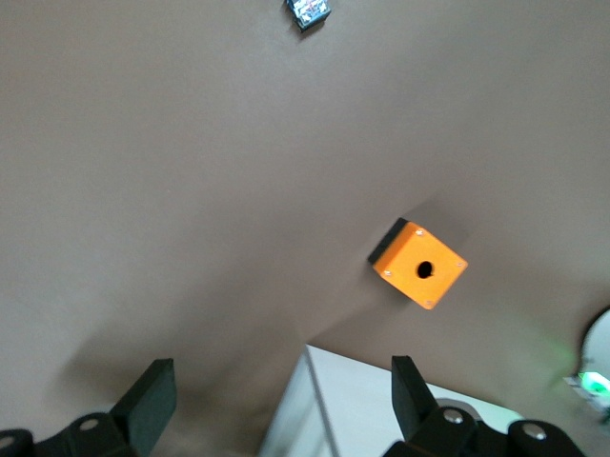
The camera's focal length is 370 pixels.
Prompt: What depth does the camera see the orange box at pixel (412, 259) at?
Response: 42.1 centimeters

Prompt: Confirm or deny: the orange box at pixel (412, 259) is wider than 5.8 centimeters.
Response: Yes

